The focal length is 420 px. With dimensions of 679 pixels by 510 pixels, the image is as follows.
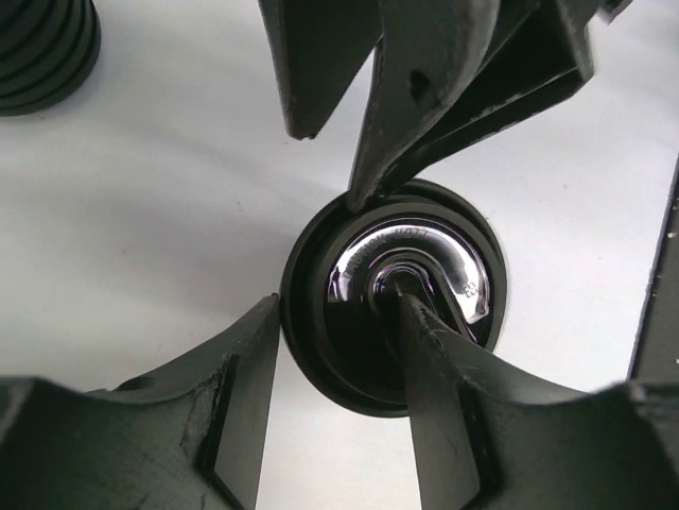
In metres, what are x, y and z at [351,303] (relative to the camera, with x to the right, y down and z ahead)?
(0.003, 0.015, 0.139)

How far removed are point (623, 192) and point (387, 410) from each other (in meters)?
0.253

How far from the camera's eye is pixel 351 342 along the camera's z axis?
138mm

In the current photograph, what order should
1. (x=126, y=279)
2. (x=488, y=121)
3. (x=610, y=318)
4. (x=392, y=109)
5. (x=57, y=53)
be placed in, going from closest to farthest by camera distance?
(x=392, y=109)
(x=488, y=121)
(x=57, y=53)
(x=126, y=279)
(x=610, y=318)

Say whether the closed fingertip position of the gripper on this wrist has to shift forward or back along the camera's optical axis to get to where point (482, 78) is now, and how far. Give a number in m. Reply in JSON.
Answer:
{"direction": "back", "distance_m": 0.043}

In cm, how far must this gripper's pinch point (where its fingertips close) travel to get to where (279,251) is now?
10.0

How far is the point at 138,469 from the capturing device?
5.4 cm

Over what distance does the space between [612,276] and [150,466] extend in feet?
1.038

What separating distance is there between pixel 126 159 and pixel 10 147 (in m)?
0.056

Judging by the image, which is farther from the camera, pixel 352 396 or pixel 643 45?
pixel 643 45

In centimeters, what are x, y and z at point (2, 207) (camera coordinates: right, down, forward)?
(-17.5, -2.6, 21.1)

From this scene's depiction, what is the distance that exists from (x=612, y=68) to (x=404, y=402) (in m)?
0.294

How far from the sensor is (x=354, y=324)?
5.45 inches

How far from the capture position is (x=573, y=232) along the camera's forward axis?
0.282m

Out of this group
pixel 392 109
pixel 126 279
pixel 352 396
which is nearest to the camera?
pixel 392 109

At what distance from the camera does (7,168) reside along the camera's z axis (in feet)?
0.694

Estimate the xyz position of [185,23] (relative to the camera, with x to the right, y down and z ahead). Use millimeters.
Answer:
(-89, -132, 232)

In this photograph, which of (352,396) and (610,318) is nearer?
(352,396)

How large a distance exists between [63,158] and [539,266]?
29.1 centimetres

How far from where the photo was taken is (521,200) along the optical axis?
0.900 ft

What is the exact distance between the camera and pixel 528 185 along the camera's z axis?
0.276m

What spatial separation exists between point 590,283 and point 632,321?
0.145 feet

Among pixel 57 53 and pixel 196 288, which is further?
pixel 196 288

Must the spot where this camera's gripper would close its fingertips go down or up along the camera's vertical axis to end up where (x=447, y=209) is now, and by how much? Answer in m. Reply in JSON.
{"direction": "up", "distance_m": 0.035}

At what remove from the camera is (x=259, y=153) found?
9.42 inches

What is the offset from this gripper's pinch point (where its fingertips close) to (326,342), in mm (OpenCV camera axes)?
(-4, 10, -14)

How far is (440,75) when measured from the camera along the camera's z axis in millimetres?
69
